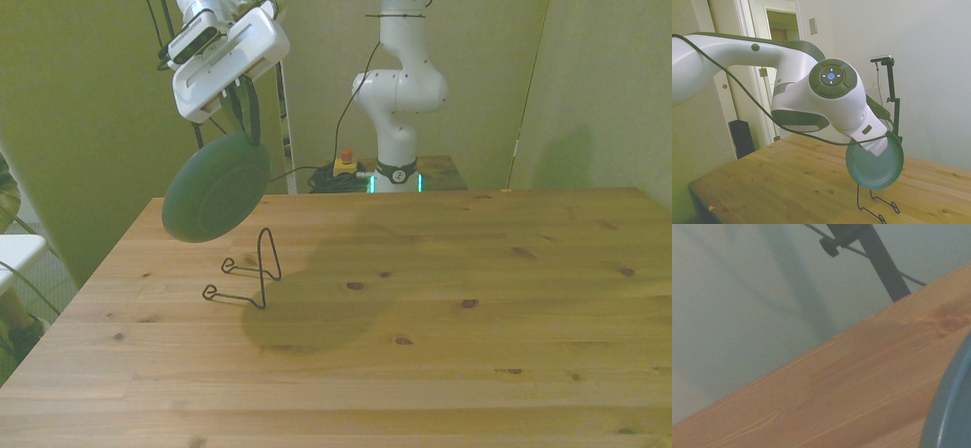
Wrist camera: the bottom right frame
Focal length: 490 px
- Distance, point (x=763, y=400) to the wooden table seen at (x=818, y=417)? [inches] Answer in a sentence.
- The vector from point (x=763, y=400) to the wooden table seen at (x=818, y=417) has a length of 3.8 in.
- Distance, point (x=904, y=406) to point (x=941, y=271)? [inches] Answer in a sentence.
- The vector from point (x=904, y=406) to point (x=941, y=271) has a length of 19.4 in.
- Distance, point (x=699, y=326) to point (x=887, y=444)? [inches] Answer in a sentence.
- The vector from point (x=699, y=326) to point (x=887, y=444) has a length of 22.6 in.
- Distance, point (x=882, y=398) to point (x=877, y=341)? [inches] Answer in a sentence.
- The vector from point (x=882, y=398) to point (x=877, y=341) has a length of 3.1 in.
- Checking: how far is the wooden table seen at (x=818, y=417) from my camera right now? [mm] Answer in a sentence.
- The wooden table seen at (x=818, y=417) sits 562 mm from the camera.
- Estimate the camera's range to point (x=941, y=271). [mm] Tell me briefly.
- The distance between the lens and point (x=941, y=271) is 937 mm.
